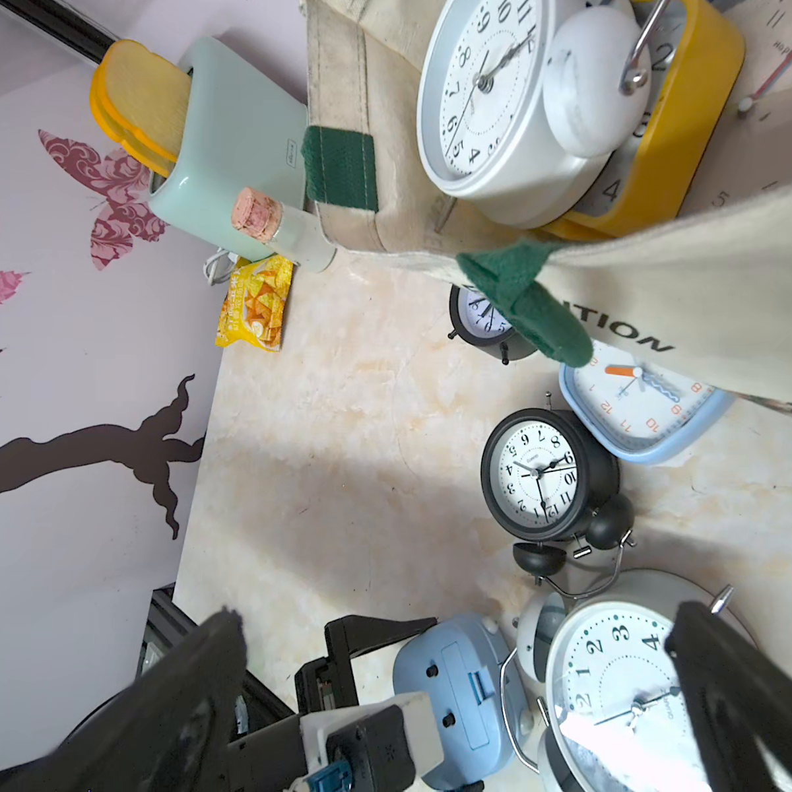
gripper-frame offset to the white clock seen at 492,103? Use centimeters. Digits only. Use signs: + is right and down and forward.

[1.4, -10.4, 19.3]

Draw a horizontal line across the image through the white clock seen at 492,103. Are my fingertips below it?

yes

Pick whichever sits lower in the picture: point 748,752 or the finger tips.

point 748,752

